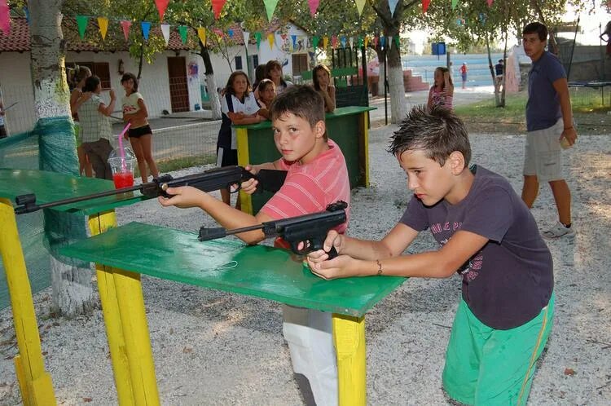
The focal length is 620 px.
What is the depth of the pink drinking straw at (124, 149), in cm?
315.8
